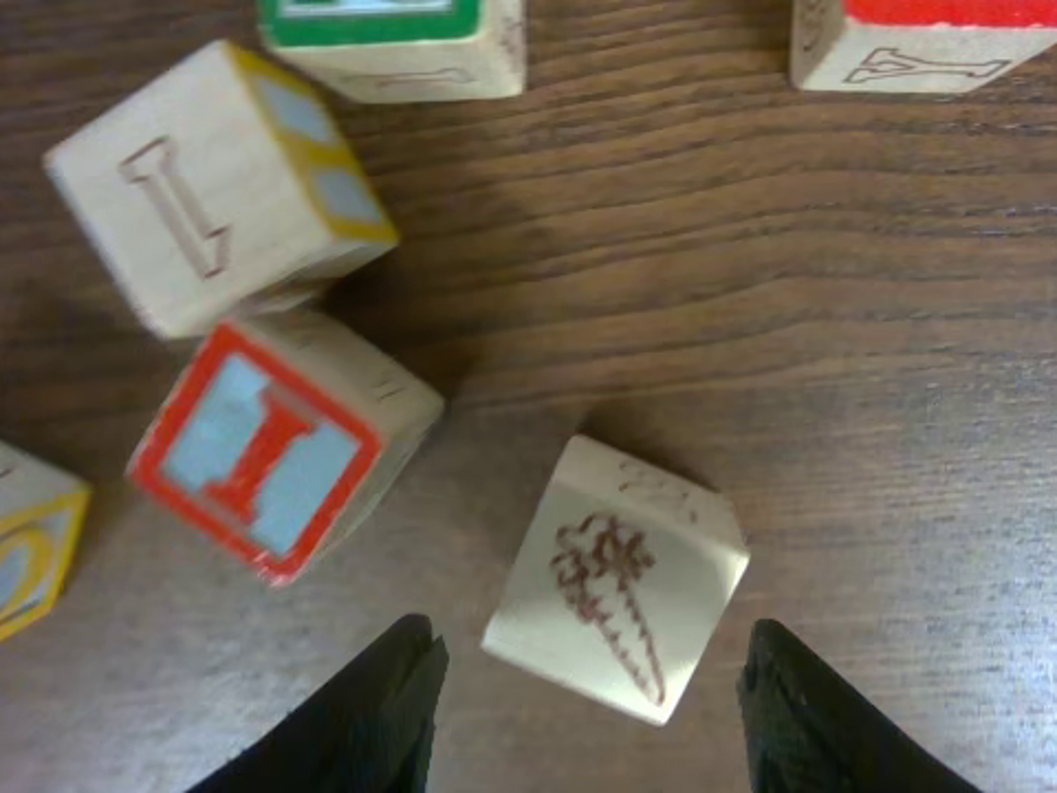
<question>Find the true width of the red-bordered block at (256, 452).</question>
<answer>approximately 3.0 cm</answer>
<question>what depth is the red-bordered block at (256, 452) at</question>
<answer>approximately 10.2 cm</answer>
